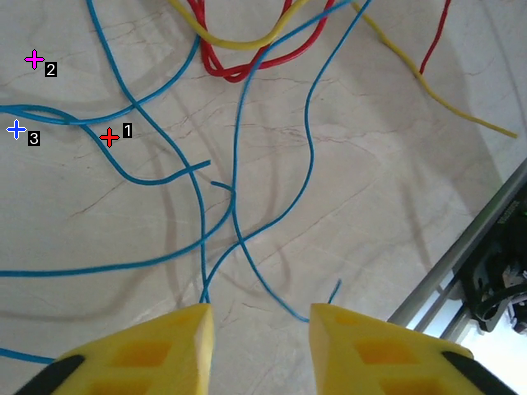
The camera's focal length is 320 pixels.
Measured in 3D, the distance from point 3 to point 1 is 3.0 cm.
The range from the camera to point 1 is 12.7 cm.
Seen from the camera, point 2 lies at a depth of 11.3 cm.
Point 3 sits 11.1 cm from the camera.
